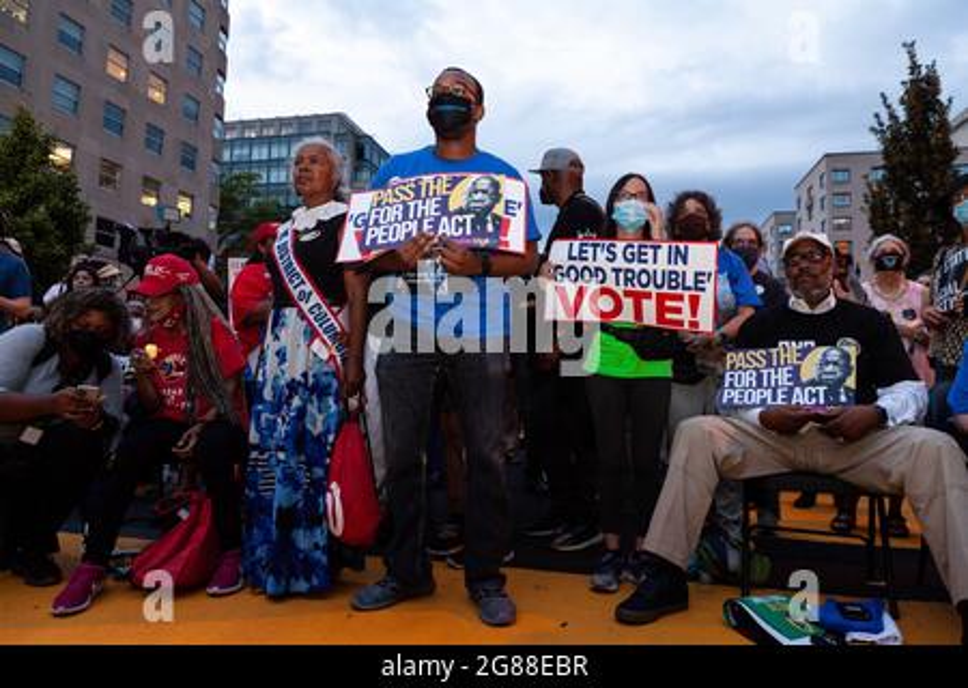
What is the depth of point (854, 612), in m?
2.52
